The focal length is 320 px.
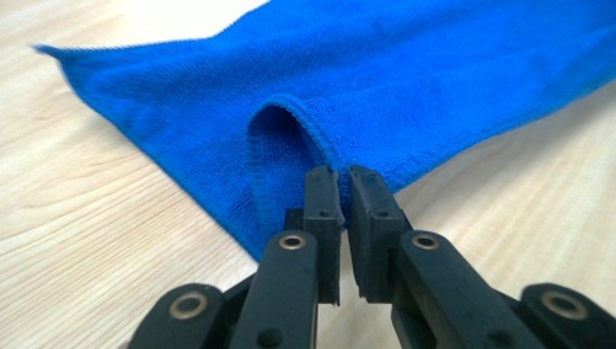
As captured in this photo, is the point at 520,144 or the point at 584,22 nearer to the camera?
the point at 520,144

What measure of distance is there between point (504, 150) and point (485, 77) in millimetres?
41

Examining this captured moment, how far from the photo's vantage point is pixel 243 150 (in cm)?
15.1

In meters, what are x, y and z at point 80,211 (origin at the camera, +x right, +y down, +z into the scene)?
(-0.102, 0.017, 0.141)

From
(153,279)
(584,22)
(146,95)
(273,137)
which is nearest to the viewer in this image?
(153,279)

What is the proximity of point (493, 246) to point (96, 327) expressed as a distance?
0.522 ft

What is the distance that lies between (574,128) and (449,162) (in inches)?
3.01

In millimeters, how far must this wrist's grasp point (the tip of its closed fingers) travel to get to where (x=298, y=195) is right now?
26

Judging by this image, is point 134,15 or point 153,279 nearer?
point 153,279

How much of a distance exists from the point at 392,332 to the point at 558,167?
0.12 meters

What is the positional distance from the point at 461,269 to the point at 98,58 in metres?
0.20

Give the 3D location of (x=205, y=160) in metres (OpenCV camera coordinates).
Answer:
(-0.047, -0.006, 0.147)

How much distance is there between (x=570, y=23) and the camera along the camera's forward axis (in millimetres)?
199

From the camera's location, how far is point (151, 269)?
0.13 m

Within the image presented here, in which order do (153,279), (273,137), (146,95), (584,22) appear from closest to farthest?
(153,279) → (273,137) → (146,95) → (584,22)

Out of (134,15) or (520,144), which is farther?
(134,15)

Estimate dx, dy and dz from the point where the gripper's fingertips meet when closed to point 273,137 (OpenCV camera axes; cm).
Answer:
(-2.6, -2.4, 3.4)

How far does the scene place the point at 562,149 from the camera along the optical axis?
158 millimetres

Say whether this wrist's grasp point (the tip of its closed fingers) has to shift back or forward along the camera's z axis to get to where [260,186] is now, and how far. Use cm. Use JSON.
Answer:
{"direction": "forward", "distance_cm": 2.1}

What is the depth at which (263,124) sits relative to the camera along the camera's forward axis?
147 mm

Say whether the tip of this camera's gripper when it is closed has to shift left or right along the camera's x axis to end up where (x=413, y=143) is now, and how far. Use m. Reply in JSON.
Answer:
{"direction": "right", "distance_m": 0.039}

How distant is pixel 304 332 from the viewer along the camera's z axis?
0.05m

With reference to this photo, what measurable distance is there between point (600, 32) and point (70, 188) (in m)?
0.31

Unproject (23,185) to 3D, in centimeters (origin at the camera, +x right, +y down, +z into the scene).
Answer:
(-13.5, 0.6, 14.8)

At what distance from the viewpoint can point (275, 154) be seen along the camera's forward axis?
0.470ft

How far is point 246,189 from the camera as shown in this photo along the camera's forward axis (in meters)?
0.14

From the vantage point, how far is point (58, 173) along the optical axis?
0.497 ft
